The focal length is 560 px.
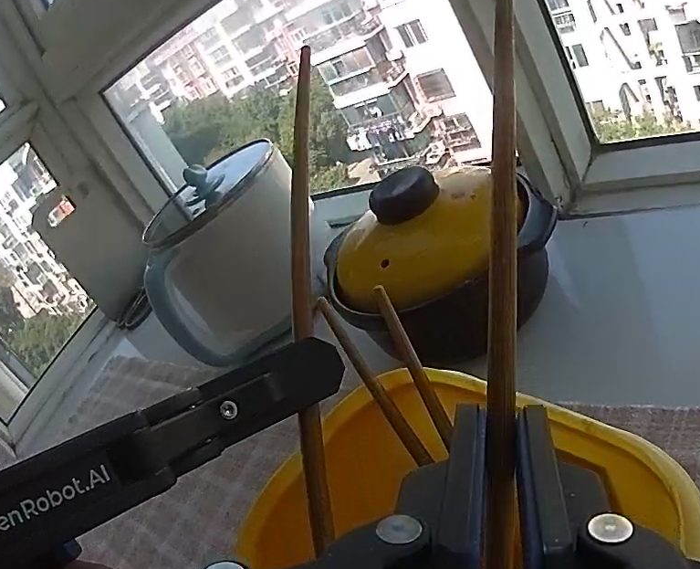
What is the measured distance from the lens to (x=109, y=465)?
105 mm

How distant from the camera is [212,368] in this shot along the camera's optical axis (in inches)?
23.52

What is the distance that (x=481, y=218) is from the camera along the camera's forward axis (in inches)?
14.20

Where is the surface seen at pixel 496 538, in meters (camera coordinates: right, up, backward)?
(0.028, -0.054, -0.107)

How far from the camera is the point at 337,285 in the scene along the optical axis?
42.2cm

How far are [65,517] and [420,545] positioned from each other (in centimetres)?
6.9

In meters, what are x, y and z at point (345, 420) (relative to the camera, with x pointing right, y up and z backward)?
(-0.003, -0.051, -0.209)

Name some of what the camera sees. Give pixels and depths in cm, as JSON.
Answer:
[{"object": "tub", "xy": [669, 478], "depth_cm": 12.1}]

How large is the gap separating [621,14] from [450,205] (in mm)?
213

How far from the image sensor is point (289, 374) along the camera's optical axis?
158mm

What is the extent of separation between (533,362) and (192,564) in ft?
1.007

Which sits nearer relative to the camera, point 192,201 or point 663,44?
point 663,44

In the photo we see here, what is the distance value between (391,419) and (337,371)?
0.122 ft

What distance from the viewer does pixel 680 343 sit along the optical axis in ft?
0.990

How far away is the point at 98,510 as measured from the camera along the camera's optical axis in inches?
3.90

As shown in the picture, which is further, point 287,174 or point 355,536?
point 287,174

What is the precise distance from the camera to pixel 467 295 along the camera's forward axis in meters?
0.342

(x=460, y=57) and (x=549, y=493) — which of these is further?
(x=460, y=57)
